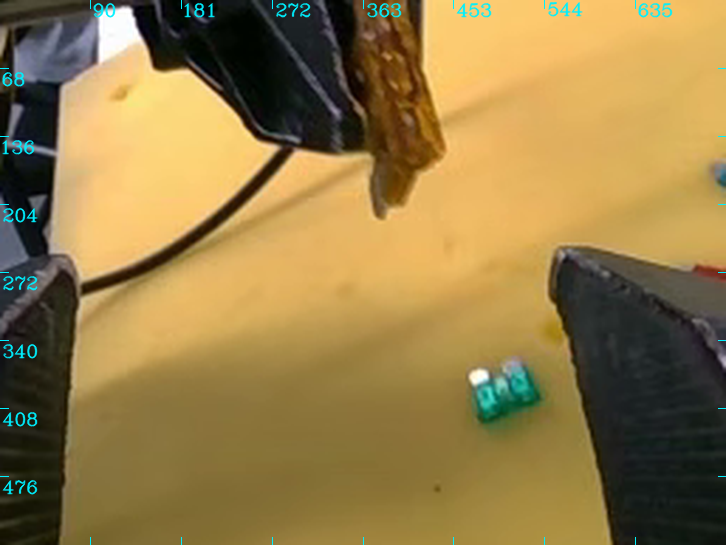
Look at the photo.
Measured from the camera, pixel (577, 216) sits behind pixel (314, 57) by 9.6 in.
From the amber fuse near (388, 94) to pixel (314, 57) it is 0.4 in.
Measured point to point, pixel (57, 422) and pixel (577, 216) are 11.5 in apart.
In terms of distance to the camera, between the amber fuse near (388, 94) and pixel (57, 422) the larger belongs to the amber fuse near (388, 94).
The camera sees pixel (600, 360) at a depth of 3.8 in.
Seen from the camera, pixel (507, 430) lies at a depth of 12.4 in.
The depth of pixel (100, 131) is 21.7 in.
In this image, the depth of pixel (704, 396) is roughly 3.0 in.
